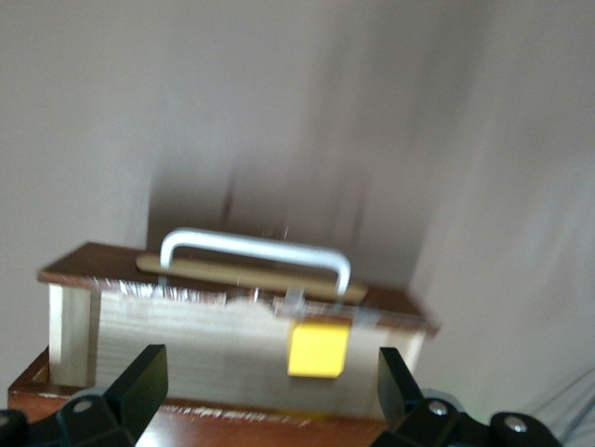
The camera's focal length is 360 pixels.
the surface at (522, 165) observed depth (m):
0.469
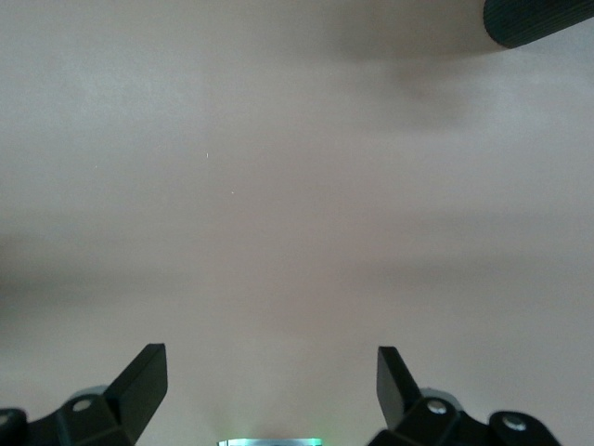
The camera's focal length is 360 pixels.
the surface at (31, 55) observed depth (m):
0.510
